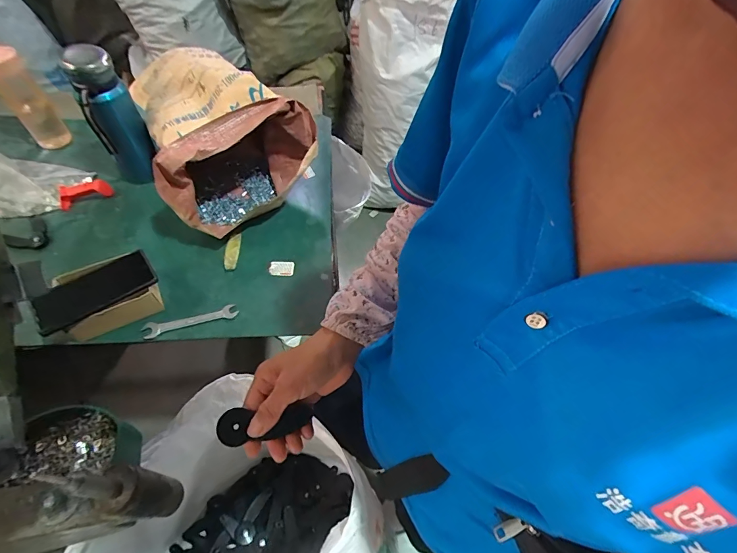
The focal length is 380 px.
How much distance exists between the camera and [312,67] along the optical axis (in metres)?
1.591

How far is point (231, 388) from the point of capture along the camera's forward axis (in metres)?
0.492

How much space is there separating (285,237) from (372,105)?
3.291ft

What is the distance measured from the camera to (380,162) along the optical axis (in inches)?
65.69

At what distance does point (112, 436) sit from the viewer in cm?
41.7

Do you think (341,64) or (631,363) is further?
(341,64)

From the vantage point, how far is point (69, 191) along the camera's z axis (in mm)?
654

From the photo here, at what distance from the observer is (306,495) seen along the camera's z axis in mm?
685

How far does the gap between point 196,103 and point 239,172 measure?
0.174 meters

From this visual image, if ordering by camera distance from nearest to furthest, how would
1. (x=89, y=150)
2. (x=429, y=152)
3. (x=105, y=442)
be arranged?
(x=429, y=152) < (x=105, y=442) < (x=89, y=150)

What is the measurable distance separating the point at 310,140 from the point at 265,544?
68.2 centimetres

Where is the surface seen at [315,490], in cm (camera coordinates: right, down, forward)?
(-9.7, 39.1, 69.2)

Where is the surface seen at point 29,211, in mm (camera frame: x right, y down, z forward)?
(-568, -109, 636)

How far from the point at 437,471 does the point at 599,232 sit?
0.915 ft

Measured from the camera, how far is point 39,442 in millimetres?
403

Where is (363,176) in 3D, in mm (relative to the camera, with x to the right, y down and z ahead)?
(-13, -264, 999)

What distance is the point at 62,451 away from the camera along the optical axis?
1.331 ft

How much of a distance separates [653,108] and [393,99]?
1185 millimetres

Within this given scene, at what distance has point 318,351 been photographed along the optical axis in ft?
1.178

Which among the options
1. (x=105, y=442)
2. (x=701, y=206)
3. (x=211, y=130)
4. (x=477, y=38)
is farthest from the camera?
(x=211, y=130)

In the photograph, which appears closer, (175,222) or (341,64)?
(175,222)

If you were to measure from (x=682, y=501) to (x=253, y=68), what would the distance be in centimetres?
207.1

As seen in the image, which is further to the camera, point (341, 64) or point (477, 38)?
point (341, 64)
